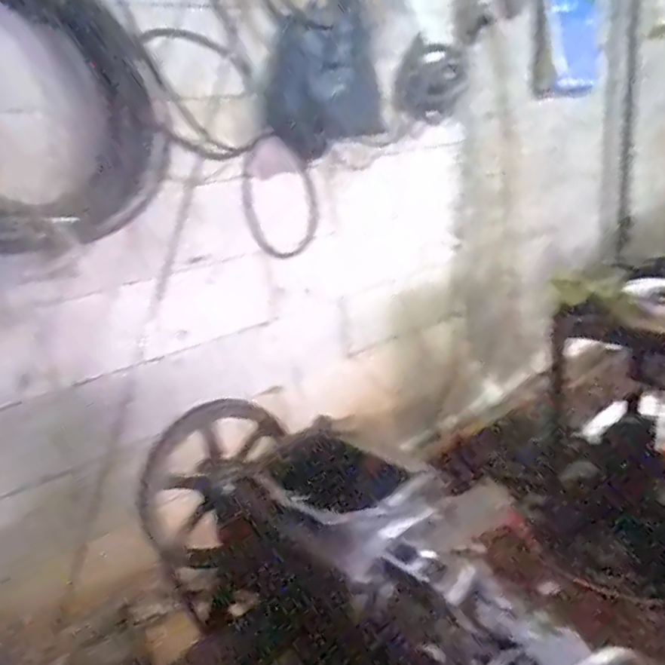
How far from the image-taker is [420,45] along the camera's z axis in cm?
167.6

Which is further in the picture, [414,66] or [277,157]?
[414,66]

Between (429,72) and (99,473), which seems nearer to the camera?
(99,473)

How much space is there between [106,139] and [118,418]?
0.718m

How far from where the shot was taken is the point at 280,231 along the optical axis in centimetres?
161.5

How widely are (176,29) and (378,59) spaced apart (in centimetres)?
53.9

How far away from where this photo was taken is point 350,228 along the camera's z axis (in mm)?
1784

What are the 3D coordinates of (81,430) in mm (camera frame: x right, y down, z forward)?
(-547, 212, 1290)

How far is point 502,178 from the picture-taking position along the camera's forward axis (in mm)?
1988

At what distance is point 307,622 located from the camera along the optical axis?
1.949 ft

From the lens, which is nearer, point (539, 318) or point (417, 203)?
point (417, 203)

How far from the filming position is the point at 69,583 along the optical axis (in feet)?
4.776

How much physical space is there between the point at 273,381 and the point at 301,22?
0.958 m

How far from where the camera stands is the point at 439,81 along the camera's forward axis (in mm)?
1802

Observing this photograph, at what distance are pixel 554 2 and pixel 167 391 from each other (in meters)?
1.826

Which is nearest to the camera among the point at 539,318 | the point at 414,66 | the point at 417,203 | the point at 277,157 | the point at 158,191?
the point at 158,191

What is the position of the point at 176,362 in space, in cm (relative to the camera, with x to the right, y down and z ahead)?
(-40.9, 7.8, 154.9)

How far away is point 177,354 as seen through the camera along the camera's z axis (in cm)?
153.8

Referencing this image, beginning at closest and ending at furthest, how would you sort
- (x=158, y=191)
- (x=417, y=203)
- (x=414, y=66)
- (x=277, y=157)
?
(x=158, y=191) < (x=277, y=157) < (x=414, y=66) < (x=417, y=203)

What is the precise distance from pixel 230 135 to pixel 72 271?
479 millimetres

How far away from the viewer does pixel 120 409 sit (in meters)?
1.304

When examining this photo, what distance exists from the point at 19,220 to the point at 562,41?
6.342 feet

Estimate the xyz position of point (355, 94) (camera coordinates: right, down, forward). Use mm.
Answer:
(61, -628, 1567)
